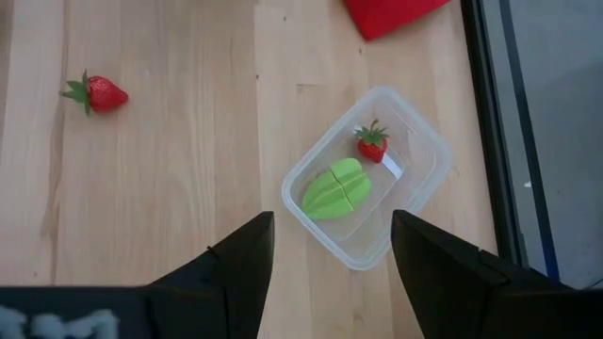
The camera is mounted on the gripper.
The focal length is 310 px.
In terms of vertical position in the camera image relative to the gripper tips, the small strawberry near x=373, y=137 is further up.
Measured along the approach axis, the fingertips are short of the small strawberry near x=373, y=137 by 237 millimetres.
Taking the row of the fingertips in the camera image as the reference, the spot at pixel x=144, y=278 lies below it.
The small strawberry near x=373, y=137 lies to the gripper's right.
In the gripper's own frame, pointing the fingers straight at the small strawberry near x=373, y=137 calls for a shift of 68 millimetres to the right and 29 millimetres down.
